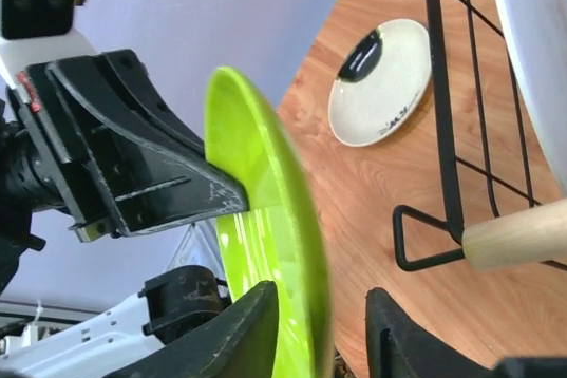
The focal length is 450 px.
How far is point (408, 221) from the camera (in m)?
0.449
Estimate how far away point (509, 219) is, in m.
0.157
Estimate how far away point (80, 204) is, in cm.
25.3
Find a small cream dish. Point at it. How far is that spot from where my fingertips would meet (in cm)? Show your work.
Where the fingertips would meet: at (320, 292), depth ≈ 14.9 cm
Small cream dish: at (381, 82), depth ≈ 52.2 cm
Forward = object depth - fingertip depth = 52.2 - 14.9 = 37.3 cm
Right of the fingertips ≈ 5.6 cm
Down from the fingertips ≈ -19.6 cm
Distance = √(forward² + right² + down²) = √(37.3² + 5.6² + (-19.6)²) = 42.5 cm
